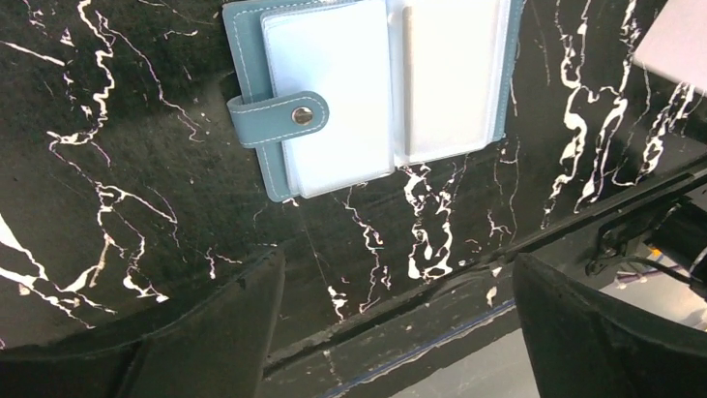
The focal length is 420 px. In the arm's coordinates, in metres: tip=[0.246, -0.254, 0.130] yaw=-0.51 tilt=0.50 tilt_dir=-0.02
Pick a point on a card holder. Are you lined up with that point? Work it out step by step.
Card holder: pixel (374, 64)
Where the gripper would land: (318, 143)
Gap right in the picture ~ 0.034 m
Gap up in the picture ~ 0.035 m
Picture right, in the arm's axes = (cos(yaw), sin(yaw)) = (cos(-0.51), sin(-0.51)) = (0.873, -0.488)
Picture up, in the arm's axes = (-sin(yaw), cos(yaw)) = (0.488, 0.873)
Move = gap right * picture right + gap up * picture up = 0.034 * (0.873, -0.488) + 0.035 * (0.488, 0.873) = (0.047, 0.014) m
Goal = tip + move = (0.246, -0.254) + (0.047, 0.014) = (0.293, -0.240) m
Length of the move = sqrt(0.047**2 + 0.014**2) = 0.049 m
Lined up (within 0.02 m)? 0.049 >= 0.02, so no
